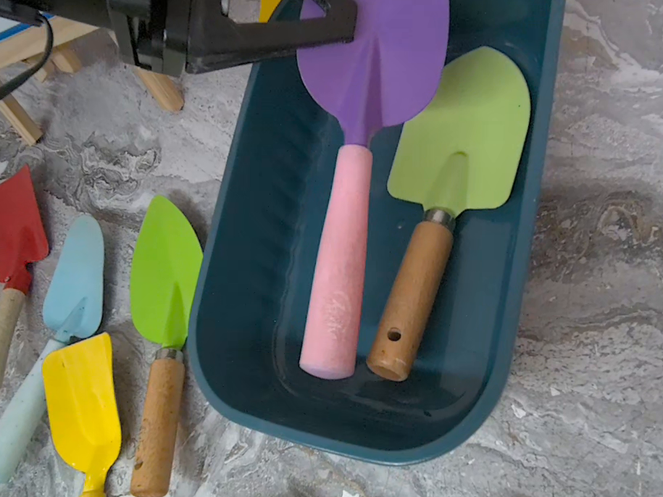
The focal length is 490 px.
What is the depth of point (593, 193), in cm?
25.4
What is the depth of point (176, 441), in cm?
32.7
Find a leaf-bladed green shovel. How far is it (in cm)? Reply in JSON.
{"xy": [164, 274], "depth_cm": 35.5}
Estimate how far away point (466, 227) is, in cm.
27.4
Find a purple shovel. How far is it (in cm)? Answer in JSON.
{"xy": [372, 80], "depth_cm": 23.4}
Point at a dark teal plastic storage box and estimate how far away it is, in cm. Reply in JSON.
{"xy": [473, 349], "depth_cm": 25.9}
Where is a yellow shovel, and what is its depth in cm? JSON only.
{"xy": [77, 370], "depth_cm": 35.1}
